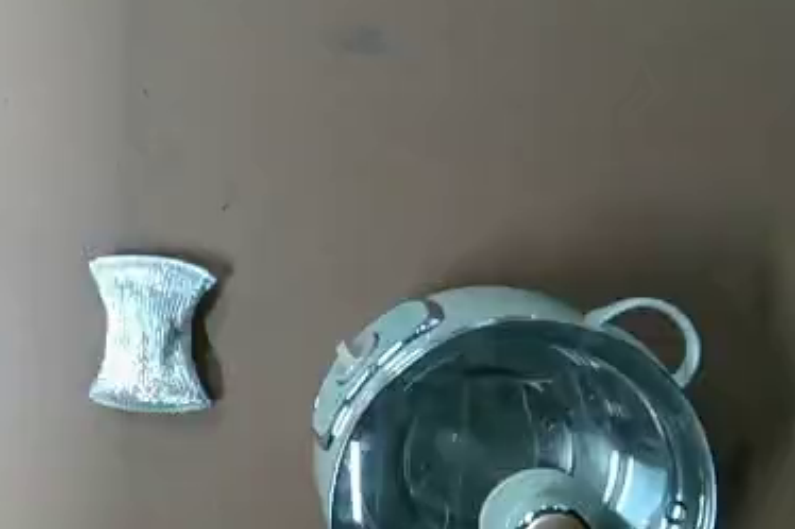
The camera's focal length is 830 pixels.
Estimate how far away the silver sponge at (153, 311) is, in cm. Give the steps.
Actual span ≈ 11.8 cm
Edges: (153, 256), (153, 411)
Span in the image = 411 − 256 = 155 px
Depth = focal length × actual span / span in the image = 830 × 11.8 / 155 = 63.2 cm
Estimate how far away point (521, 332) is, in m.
0.51
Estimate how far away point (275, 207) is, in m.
0.62
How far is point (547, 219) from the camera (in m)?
0.62
